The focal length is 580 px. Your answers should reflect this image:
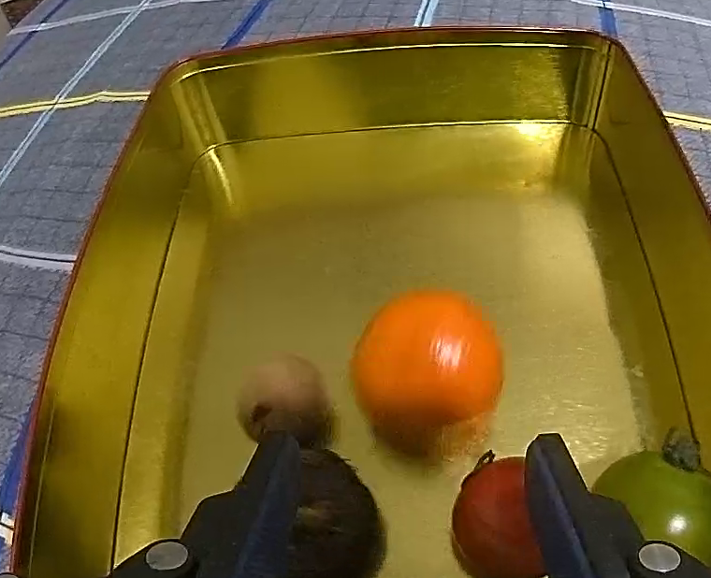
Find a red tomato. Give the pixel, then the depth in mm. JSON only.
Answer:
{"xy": [497, 528], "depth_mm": 119}

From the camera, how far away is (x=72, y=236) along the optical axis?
0.759 ft

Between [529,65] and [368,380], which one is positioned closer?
[368,380]

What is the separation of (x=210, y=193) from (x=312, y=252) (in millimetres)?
56

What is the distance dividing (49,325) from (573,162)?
21.9 centimetres

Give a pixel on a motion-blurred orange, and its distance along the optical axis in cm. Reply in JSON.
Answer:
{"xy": [428, 369], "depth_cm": 13.3}

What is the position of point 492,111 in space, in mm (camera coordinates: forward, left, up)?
(224, -55, 73)

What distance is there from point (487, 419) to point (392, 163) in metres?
0.111

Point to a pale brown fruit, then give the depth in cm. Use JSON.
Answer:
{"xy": [283, 397], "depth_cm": 15.2}

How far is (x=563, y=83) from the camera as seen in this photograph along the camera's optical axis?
0.207 metres

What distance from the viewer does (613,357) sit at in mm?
168

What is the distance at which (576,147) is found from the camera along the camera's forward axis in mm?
218

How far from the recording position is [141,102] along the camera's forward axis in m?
0.281

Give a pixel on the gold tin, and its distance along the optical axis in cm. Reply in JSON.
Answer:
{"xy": [399, 75], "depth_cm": 21.2}

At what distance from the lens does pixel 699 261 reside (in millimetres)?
140

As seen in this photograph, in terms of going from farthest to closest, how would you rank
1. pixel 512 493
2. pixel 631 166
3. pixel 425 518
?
1. pixel 631 166
2. pixel 425 518
3. pixel 512 493

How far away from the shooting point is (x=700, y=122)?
8.82 inches

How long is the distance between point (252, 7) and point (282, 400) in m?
0.271

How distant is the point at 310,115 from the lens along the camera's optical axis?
0.751 ft

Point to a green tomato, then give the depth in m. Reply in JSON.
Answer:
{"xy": [665, 500], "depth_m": 0.111}

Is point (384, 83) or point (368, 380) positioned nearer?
point (368, 380)

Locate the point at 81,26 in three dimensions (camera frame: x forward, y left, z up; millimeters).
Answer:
(356, 204, 190)
